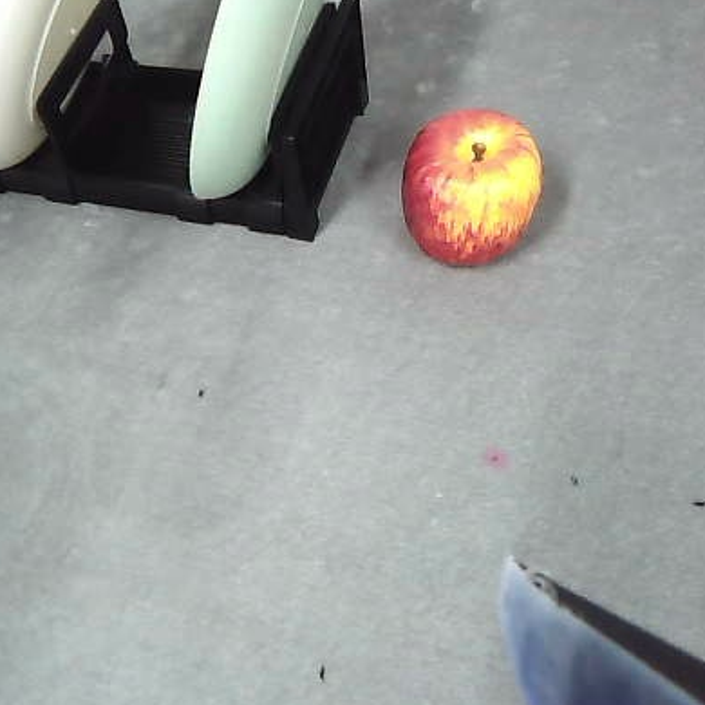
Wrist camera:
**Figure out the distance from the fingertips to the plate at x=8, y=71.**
Around 37.2 cm, I'd say.

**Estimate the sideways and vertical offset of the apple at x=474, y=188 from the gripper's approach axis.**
It's 11.5 cm to the right and 3.4 cm up in the gripper's frame.

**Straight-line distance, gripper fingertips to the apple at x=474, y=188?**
About 32.3 cm.

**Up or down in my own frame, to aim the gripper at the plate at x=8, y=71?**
In the tool frame, pointing straight at the plate at x=8, y=71 requires the gripper to move up.

